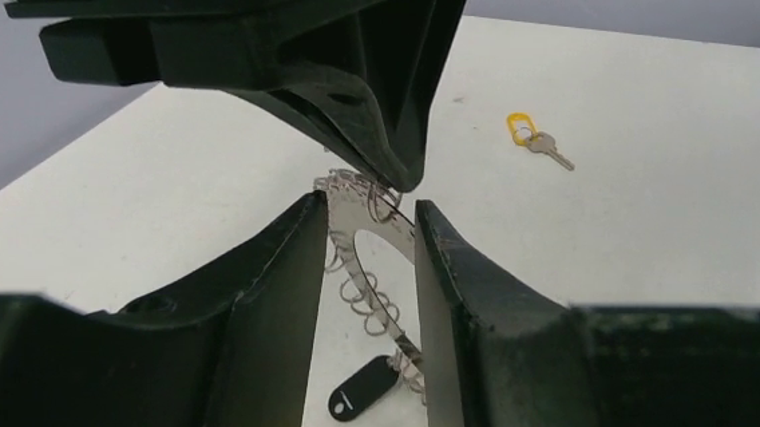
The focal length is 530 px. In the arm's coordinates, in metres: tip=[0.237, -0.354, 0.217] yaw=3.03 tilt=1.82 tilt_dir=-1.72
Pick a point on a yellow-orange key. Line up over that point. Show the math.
Yellow-orange key: at (519, 122)
Spot straight below the gripper: (367, 208)
Error right in the picture ≈ 0.099 m
Error up in the picture ≈ 0.308 m
Picture right, in the arm's axes = (cos(yaw), sin(yaw)) = (cos(3.03), sin(3.03)) = (-0.994, 0.111)
Picture up, in the arm's axes = (-sin(yaw), cos(yaw)) = (-0.111, -0.994)
Move = error right × picture right + error up × picture up = 0.099 × (-0.994, 0.111) + 0.308 × (-0.111, -0.994) = (-0.133, -0.295) m
Target = tip + move = (0.237, -0.354) + (-0.133, -0.295) = (0.104, -0.649) m
Length of the move = √((-0.133)² + (-0.295)²) = 0.324 m
Lined up before moving (within 0.02 m)? 0.324 ≥ 0.02, so no
